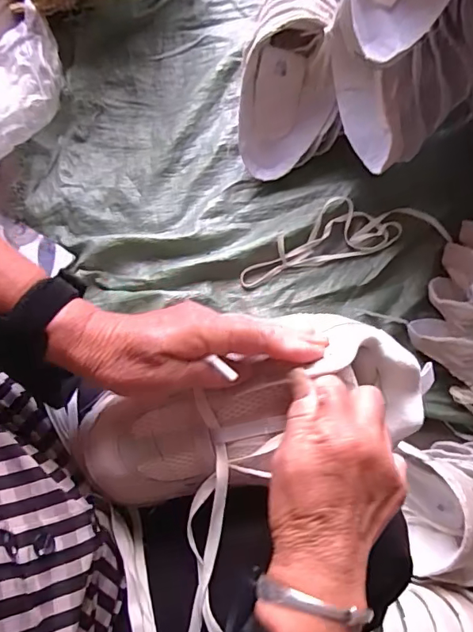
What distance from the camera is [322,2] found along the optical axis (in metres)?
0.774

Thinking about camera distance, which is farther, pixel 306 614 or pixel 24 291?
pixel 24 291

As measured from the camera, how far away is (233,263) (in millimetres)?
800

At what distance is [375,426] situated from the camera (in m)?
0.285

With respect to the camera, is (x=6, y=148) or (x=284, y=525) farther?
(x=6, y=148)

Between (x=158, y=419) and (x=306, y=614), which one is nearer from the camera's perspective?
(x=306, y=614)

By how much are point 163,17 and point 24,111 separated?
1.073 feet

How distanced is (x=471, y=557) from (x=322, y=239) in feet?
1.674

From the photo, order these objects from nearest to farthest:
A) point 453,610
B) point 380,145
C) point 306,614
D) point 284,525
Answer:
1. point 306,614
2. point 284,525
3. point 453,610
4. point 380,145

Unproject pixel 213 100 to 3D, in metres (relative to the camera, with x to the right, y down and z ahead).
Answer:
(-0.043, -0.370, 0.894)

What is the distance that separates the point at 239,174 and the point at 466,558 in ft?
2.214

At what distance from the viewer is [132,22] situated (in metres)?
0.916

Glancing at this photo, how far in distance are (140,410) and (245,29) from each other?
0.824m

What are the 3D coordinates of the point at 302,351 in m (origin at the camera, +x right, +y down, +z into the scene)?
(0.042, 0.026, 0.310)

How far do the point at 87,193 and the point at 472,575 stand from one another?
2.668 feet

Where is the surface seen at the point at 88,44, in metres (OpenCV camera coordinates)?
(-0.272, -0.482, 0.924)

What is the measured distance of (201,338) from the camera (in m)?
0.290

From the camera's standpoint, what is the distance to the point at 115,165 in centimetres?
86.2

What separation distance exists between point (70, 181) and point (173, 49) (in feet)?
1.024

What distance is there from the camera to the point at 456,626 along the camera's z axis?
21.56 inches

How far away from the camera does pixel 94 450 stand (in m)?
0.325

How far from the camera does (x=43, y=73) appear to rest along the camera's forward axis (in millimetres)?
822

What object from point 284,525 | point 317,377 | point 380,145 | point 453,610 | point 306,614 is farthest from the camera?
point 380,145
